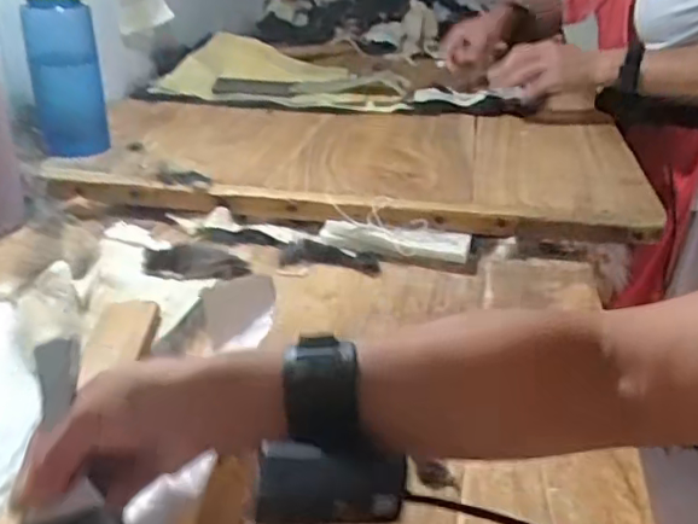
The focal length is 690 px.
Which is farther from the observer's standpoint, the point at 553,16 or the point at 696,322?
the point at 553,16

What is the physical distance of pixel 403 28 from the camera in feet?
4.97

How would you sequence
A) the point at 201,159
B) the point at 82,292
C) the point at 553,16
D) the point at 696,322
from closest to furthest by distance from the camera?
the point at 696,322
the point at 82,292
the point at 201,159
the point at 553,16

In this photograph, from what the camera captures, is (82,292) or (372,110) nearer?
(82,292)

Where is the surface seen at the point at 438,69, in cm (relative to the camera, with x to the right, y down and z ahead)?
(15.4, -32.9, 118.5)

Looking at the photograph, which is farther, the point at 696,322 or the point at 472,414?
the point at 472,414

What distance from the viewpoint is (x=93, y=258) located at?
2.050ft

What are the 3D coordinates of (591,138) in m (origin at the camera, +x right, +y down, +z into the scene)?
(0.321, -0.164, 0.922)

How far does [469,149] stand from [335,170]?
0.19 meters

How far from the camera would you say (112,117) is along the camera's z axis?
99.0cm

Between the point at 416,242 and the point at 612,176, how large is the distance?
0.26 meters

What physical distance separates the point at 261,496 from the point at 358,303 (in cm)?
30.9

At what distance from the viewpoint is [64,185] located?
76.5 cm

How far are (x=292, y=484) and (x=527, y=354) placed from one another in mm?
125

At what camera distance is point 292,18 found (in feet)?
5.23

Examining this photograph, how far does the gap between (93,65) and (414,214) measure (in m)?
0.42

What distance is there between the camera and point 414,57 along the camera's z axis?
1345mm

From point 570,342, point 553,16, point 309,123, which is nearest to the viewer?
point 570,342

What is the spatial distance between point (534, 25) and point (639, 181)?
0.56 metres

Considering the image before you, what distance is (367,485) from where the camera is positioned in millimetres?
325

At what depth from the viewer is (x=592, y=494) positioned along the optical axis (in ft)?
1.40

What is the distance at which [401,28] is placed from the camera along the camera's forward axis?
59.85 inches

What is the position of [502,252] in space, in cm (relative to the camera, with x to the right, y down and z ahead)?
(15.4, -0.9, 69.6)
